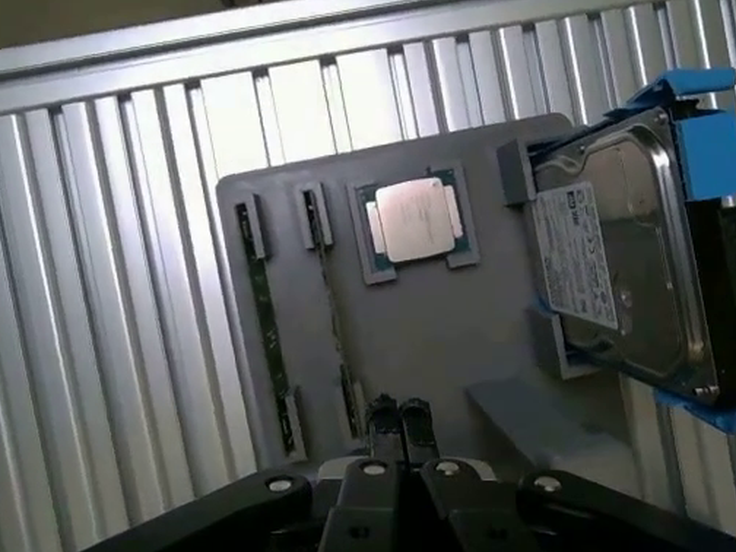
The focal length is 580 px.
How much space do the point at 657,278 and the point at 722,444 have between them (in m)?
0.216

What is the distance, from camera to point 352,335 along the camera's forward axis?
0.325m

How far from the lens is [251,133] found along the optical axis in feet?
1.070

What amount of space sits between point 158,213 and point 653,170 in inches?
10.03

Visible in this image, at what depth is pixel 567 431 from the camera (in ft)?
0.717

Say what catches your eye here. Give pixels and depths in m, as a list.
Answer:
- holder (469, 336): 0.330 m
- ribbed bench (60, 380): 0.326 m

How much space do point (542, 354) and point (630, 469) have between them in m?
0.130

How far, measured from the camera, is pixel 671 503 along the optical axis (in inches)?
13.84

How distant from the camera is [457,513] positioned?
0.298 feet

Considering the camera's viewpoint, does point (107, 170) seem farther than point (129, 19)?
No

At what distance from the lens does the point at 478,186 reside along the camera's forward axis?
0.326 meters

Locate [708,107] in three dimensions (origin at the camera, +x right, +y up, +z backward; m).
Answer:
(0.204, 0.101, -0.344)

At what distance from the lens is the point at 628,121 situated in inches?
7.97

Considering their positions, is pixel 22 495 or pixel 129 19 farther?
pixel 129 19

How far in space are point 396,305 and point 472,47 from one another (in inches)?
6.18

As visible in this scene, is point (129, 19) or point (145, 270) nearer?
point (145, 270)

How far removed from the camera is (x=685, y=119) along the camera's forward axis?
180mm

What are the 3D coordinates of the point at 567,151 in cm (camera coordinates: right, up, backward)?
(8.9, 5.6, -25.7)
